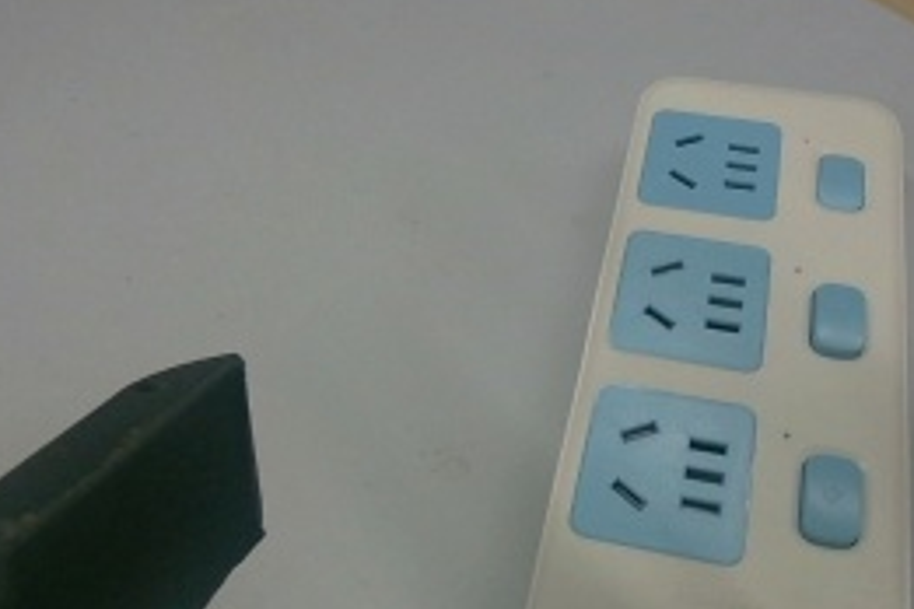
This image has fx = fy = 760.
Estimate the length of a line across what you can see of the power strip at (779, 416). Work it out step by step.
True span ≈ 7.0 cm
Edge pixels: (569, 416), (905, 416)
Span in pixels = 905 − 569 = 336 px
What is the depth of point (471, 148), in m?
0.24
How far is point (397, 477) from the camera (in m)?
0.19
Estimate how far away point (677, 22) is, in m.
0.27
